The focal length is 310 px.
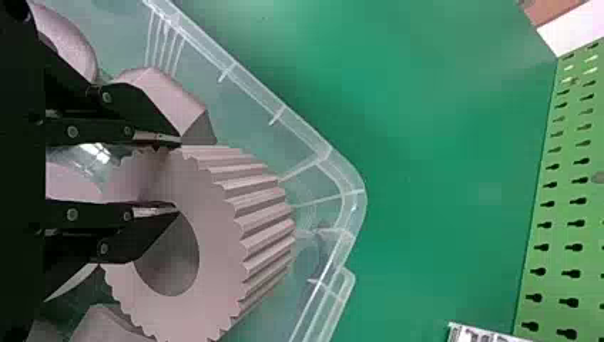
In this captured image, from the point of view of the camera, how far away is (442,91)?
57.5 cm

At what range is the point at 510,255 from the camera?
564 millimetres

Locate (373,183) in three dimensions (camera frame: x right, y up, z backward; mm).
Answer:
(103, -13, -449)

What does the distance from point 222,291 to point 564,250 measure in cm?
64.2

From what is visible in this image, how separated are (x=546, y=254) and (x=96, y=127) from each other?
0.707m

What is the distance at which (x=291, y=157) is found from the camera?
0.878 ft

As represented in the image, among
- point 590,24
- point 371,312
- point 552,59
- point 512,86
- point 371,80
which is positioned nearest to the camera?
point 371,312

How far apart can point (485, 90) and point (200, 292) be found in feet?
2.301

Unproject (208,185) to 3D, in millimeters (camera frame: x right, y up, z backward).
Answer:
(-45, -6, -145)

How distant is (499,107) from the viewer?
657 mm

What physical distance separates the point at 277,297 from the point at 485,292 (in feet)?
1.405

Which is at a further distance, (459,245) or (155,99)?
(459,245)

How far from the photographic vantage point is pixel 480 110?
0.622 m

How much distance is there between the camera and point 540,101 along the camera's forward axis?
75.1 cm

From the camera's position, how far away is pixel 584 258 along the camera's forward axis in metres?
0.508

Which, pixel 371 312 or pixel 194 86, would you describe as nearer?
pixel 194 86

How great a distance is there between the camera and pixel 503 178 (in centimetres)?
60.7
